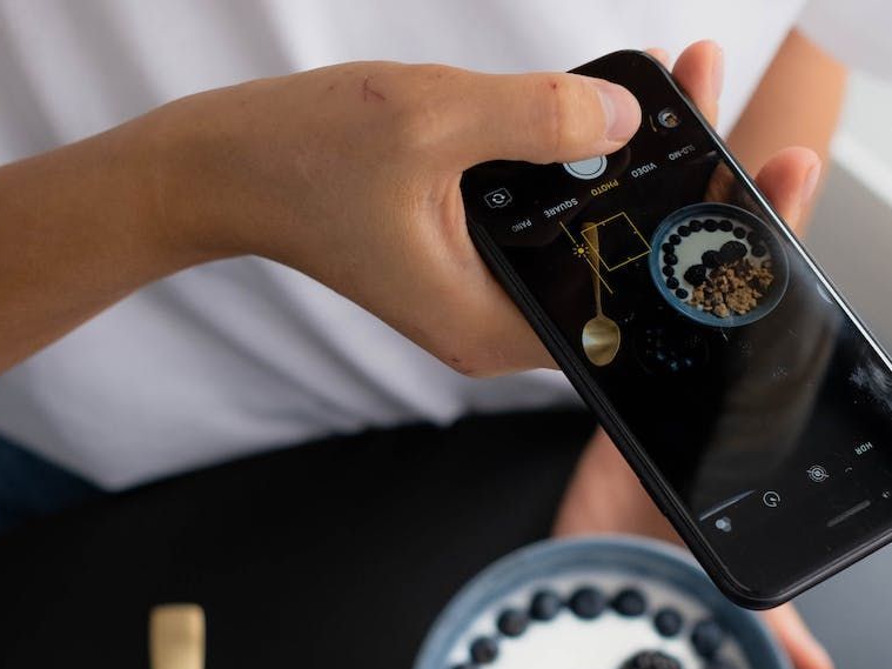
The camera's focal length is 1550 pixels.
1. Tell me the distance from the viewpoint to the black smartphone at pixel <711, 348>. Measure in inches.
Around 15.1 inches
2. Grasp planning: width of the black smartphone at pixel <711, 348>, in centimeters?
Around 7.5 centimeters
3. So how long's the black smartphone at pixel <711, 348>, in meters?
Around 0.138 meters
